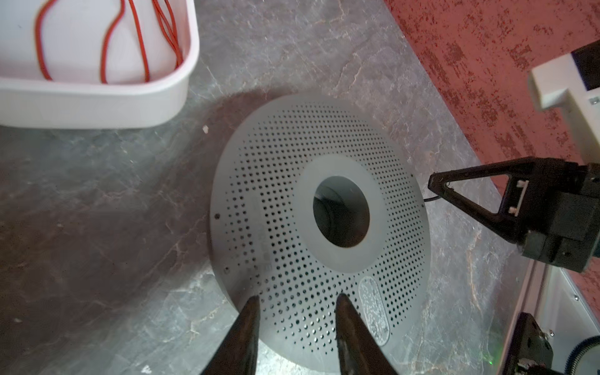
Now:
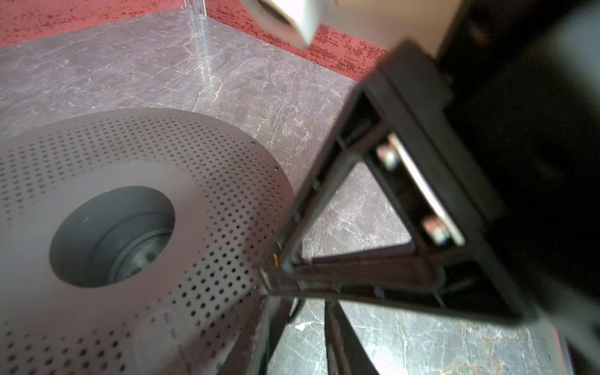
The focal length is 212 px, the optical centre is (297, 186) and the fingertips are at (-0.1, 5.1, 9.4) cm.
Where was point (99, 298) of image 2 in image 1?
[342, 254]
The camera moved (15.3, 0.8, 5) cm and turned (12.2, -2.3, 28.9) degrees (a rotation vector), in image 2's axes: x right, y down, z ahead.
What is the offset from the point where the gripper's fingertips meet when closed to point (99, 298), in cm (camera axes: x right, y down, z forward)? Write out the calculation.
In image 1: (342, 254)
Lens distortion: small
Without the rotation = (342, 254) rotated by (-12.2, 2.3, -28.9) degrees = (397, 271)
Shift in x = 397 - 99 = 298 px
Pixels from centre = 397 - 297 = 100 px
Depth = (focal length * move right - pixels from centre * move ahead) / shift = (212 * 15.3 - 100 * 5) / 298 = (3243.6 - 500) / 298 = 2743.6 / 298 = 9.2 cm
Right of the camera: about -8.6 cm
Down from the camera: about 4.6 cm
Offset = (right, down, depth) - fingertips = (-8.6, 4.6, 9.2) - (-0.1, 5.1, 9.4) = (-8.5, -0.5, -0.2) cm
Would closing now pinch that exact spot? no
